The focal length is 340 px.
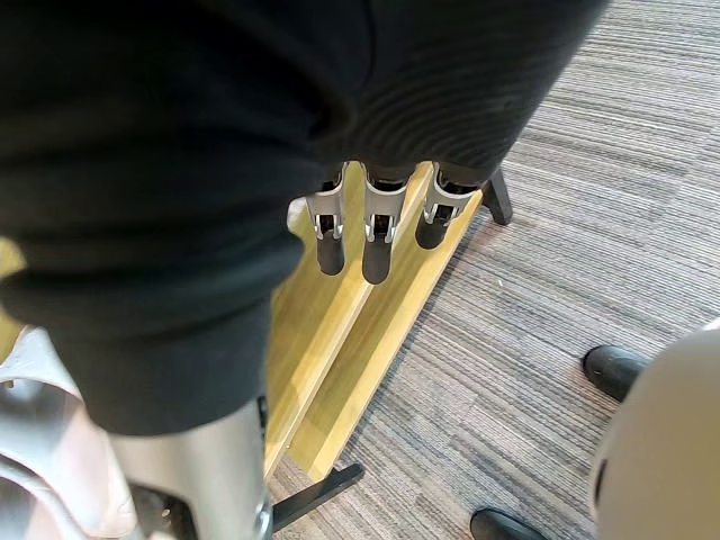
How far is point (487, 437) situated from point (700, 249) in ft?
1.264

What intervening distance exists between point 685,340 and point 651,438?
59 mm

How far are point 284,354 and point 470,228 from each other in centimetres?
38.2

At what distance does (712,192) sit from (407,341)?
1.547 ft

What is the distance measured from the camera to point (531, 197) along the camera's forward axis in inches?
21.46

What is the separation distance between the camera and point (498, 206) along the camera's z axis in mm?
506

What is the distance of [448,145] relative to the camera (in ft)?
0.232

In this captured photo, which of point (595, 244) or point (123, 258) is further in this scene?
point (595, 244)

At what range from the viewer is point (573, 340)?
1.605ft

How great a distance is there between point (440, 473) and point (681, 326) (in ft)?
1.300

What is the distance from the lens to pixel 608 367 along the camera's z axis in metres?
0.453

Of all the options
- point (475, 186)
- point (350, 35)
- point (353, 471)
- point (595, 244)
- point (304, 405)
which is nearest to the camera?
point (350, 35)

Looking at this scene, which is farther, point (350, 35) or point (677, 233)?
point (677, 233)

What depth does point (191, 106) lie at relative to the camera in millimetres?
37

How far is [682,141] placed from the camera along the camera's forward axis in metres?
0.460

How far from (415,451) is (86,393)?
0.608 m

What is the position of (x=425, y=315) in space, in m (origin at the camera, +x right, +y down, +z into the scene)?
(0.133, 0.059, 0.601)

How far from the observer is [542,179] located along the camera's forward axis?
542 mm

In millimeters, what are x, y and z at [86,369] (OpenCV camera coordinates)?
(-37, 12, 47)

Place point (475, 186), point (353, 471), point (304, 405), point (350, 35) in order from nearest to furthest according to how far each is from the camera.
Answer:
point (350, 35) → point (475, 186) → point (304, 405) → point (353, 471)

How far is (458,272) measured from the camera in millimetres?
584

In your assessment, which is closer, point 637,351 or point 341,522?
point 637,351

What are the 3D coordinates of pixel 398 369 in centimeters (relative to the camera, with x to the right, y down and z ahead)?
(8.7, 15.7, 61.1)
